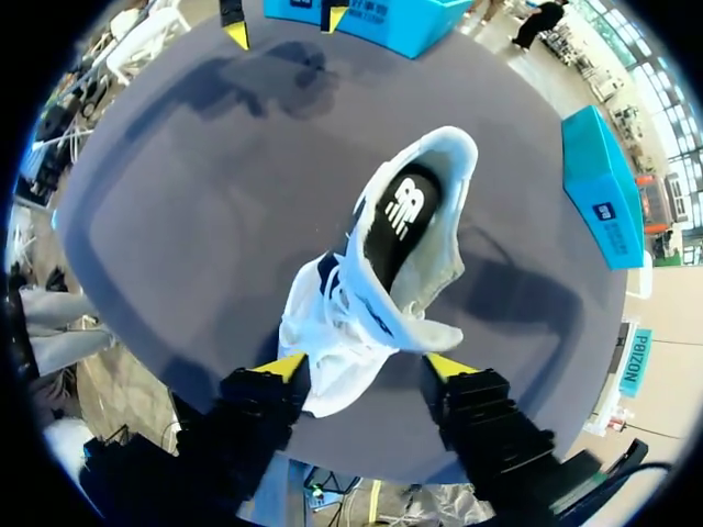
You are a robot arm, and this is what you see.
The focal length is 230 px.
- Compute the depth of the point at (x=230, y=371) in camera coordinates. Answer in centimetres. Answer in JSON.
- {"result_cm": 21.3}
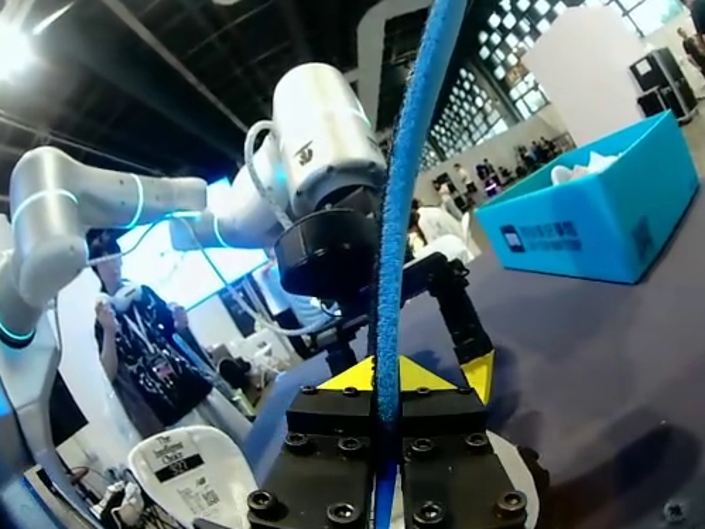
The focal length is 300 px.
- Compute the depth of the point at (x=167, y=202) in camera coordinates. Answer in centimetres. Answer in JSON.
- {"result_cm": 50.2}
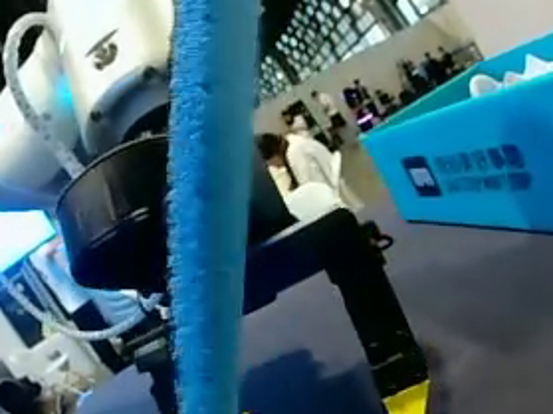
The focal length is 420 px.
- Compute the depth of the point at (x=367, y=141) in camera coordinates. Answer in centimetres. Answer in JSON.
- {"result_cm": 57.6}
